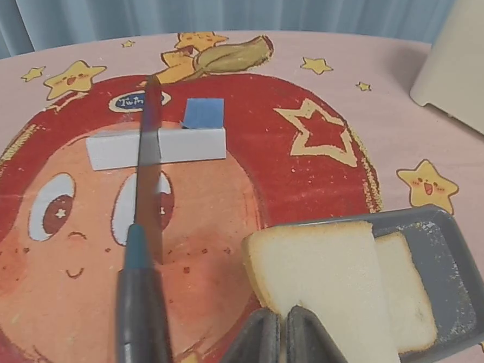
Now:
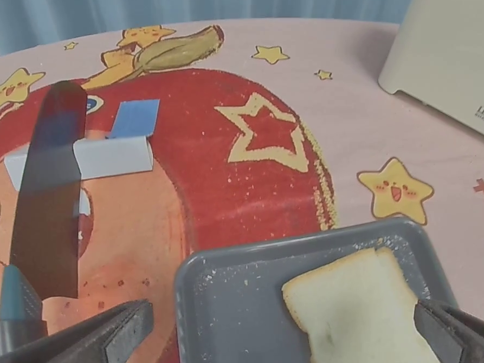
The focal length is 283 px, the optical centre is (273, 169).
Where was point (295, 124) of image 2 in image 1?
[343, 127]
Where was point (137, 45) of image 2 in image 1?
[194, 48]
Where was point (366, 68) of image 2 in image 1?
[399, 82]
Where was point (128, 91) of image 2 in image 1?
[193, 89]
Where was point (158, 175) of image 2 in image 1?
[231, 162]
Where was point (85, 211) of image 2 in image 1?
[166, 190]
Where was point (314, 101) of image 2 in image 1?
[357, 109]
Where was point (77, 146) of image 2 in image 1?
[160, 133]
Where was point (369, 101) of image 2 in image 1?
[403, 110]
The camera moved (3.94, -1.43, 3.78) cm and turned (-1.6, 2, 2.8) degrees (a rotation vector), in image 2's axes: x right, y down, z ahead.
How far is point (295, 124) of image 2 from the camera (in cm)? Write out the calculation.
Same point in image 1: (343, 127)
Lens distortion: small
Corrected for the turn = (343, 127) rotated by (1.6, -2, -2.8) degrees = (331, 116)
Shift in x = 331 - 295 = 36 px
Pixels from centre = 331 - 273 = 58 px
Depth = (focal length · move right - pixels from centre · move ahead) / shift = (283 · 3.94 - 58 · 3.78) / 36 = (1115.02 - 219.24) / 36 = 895.78 / 36 = 24.9 cm
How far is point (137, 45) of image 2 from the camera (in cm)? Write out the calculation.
Same point in image 1: (194, 48)
Lens distortion: too large to triangulate
Depth by eye ≈ 30.9 cm
